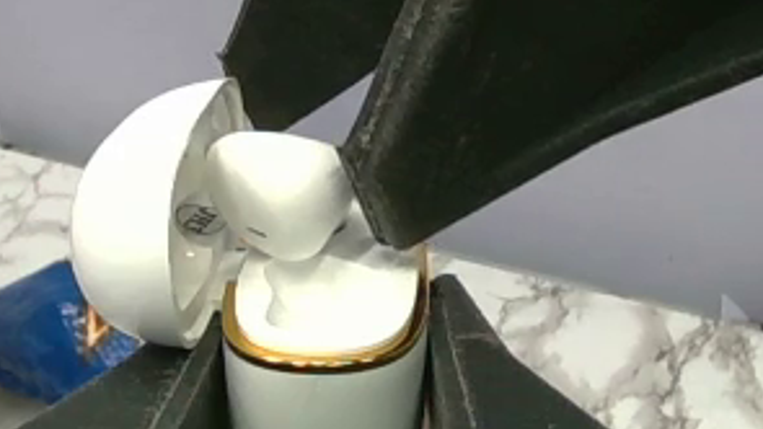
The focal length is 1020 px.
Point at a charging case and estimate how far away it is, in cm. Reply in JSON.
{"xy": [324, 334], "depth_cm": 10.3}
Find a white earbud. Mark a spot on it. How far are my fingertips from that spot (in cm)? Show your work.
Where the fingertips would meet: at (336, 300), depth ~ 14.9 cm
White earbud: at (278, 187), depth ~ 11.4 cm
Forward = object depth - fingertip depth = 11.4 - 14.9 = -3.5 cm
Right of the fingertips ~ -0.5 cm
Down from the fingertips ~ -1.7 cm
Total distance = sqrt(forward**2 + right**2 + down**2) = sqrt((-3.5)**2 + (-0.5)**2 + (-1.7)**2) = 3.9 cm
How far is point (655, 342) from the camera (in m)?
0.684
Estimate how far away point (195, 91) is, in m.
0.122
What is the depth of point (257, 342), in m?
0.102
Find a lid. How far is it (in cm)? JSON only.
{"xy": [156, 251], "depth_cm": 10.0}
